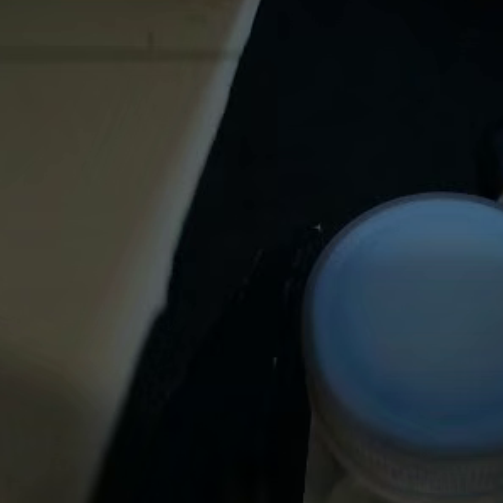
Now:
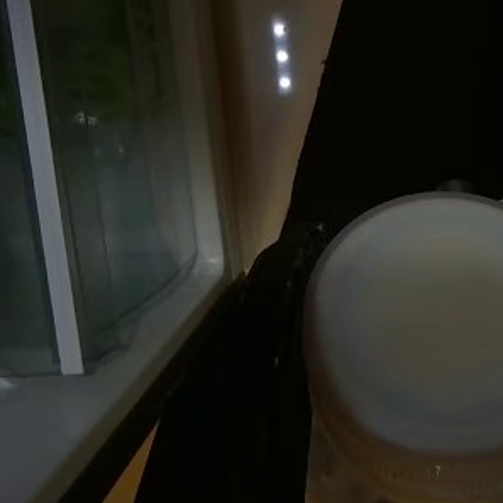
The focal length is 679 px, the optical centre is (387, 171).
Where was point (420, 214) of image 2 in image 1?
moved
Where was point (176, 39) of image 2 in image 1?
out of view
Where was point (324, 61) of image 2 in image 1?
out of view
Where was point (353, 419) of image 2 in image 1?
on the gripper
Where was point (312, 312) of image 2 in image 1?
on the gripper
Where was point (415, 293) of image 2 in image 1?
moved
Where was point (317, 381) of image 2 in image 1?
on the gripper
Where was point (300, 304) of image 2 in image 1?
on the gripper
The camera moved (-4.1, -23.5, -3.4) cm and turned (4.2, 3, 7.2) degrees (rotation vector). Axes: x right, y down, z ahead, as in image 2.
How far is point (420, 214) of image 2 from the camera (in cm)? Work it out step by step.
Match in image 1: it moved, so can't triangulate
Depth ≈ 9.1 cm
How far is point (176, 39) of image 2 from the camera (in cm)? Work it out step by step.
Match in image 1: out of view, so can't triangulate
Depth ≈ 51.0 cm
